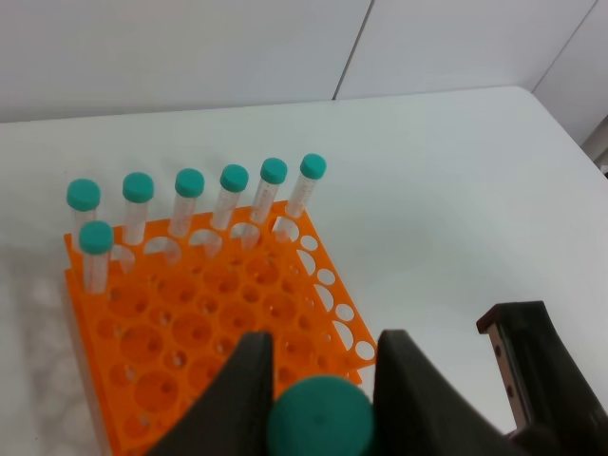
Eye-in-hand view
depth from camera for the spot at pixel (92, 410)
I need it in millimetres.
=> about 427 mm
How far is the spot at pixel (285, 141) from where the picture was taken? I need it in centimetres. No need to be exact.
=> about 69 cm
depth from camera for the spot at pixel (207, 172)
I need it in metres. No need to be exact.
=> about 0.61 m
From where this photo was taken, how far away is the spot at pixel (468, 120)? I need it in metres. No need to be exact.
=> about 0.85 m
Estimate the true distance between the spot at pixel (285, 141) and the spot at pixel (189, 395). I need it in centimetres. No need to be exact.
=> about 37 cm
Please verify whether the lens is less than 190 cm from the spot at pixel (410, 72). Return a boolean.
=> true
